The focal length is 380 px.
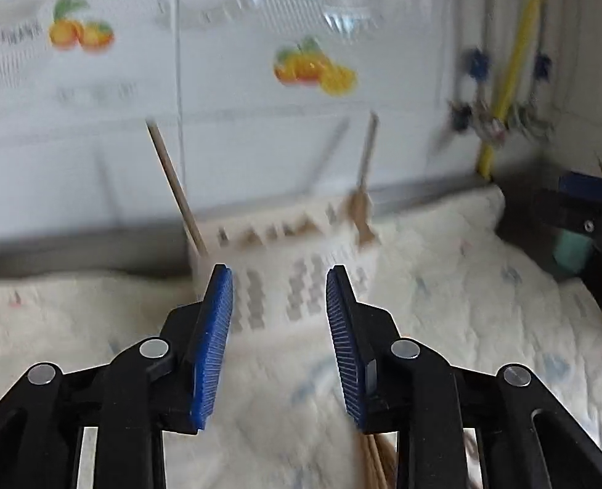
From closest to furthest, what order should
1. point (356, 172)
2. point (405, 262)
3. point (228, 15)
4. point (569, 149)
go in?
point (228, 15) < point (356, 172) < point (405, 262) < point (569, 149)

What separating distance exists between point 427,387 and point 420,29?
0.451m

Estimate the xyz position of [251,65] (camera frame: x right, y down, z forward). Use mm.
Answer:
(-49, -178, 348)

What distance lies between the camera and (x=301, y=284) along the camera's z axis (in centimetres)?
36.0

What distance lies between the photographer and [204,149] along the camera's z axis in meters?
0.378

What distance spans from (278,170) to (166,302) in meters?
0.198

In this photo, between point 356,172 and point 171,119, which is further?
point 356,172

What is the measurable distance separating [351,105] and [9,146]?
0.382 meters

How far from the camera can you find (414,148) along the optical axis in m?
0.490

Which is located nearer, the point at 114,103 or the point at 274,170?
the point at 114,103

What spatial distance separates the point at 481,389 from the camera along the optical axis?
76 mm

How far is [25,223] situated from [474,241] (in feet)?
2.072

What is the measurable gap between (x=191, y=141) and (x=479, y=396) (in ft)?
1.177

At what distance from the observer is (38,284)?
0.342m

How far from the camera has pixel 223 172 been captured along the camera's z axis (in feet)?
1.318

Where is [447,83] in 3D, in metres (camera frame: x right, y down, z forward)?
(0.202, -0.210, 0.454)

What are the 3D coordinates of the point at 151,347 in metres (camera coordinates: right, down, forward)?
(-0.033, 0.025, 0.080)

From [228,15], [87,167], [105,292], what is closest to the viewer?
[228,15]

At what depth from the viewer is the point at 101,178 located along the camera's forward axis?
1.146 feet

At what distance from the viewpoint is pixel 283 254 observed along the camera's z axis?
0.328 meters

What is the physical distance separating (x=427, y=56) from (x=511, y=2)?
204mm

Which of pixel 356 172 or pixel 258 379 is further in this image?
pixel 356 172

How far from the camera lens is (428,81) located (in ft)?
1.446
